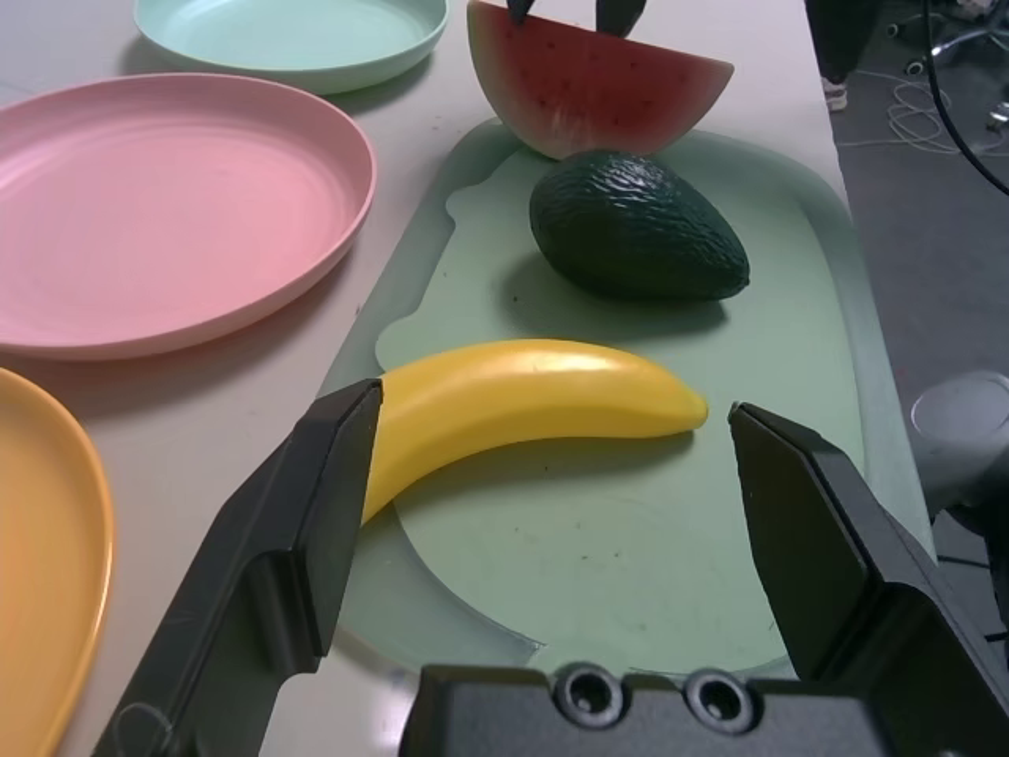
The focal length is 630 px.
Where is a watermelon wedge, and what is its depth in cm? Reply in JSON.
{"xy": [576, 90], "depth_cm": 31.1}
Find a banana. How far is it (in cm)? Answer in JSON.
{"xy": [461, 402], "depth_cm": 19.9}
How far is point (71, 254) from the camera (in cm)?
27.0
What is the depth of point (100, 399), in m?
0.232
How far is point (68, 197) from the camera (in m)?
0.291
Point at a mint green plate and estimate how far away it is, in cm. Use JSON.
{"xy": [317, 46], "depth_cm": 41.0}
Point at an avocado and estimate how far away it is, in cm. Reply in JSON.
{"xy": [621, 227], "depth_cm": 24.3}
